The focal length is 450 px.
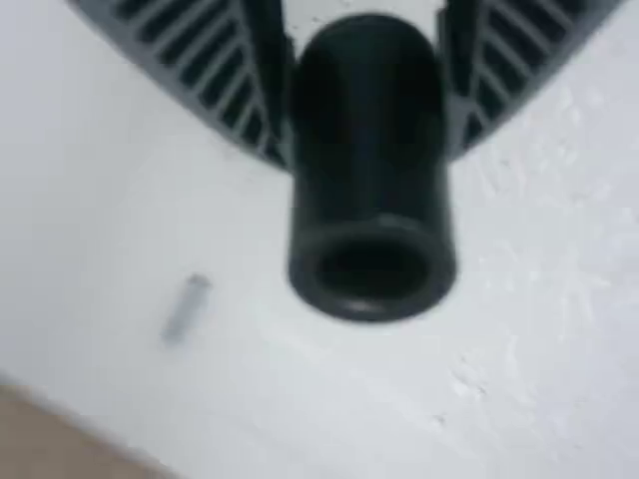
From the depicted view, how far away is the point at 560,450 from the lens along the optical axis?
306 mm

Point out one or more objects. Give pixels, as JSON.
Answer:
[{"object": "small grey cylinder", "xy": [187, 308]}, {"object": "black sleeve", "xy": [370, 201]}]

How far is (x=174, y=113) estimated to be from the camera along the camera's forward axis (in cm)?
29.4

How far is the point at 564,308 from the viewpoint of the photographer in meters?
0.309

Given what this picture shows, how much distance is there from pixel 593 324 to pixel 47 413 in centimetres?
36.3

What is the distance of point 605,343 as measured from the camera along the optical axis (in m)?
0.311

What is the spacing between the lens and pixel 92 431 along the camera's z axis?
0.934ft

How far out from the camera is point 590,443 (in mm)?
308

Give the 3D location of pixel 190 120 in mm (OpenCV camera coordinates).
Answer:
(-91, -78, 294)

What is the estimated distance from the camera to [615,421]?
30.9cm

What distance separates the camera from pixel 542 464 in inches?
12.01

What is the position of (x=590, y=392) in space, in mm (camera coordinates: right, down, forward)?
(178, 105, 309)
